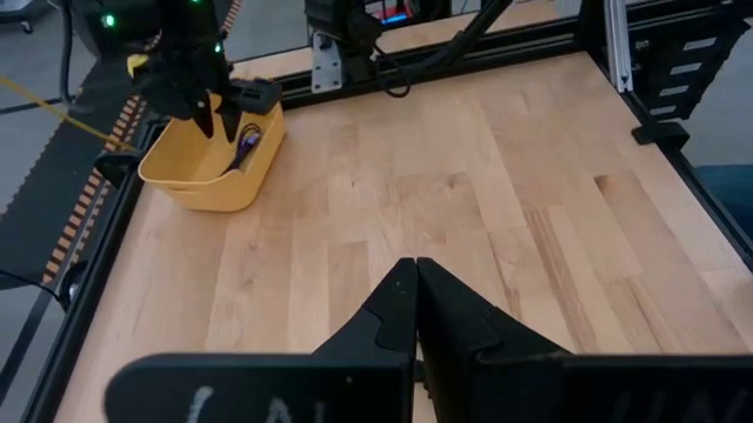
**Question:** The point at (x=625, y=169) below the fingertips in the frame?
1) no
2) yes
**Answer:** 1

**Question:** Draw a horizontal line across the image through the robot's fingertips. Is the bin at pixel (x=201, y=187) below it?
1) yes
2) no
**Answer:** 2

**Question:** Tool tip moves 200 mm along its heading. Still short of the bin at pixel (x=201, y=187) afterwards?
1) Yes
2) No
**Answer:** 1

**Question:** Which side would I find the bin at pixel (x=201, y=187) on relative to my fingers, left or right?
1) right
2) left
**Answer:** 2

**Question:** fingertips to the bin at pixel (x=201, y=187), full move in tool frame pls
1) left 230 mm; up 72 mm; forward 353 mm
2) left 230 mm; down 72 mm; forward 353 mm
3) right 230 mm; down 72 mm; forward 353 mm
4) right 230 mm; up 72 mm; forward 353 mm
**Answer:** 2

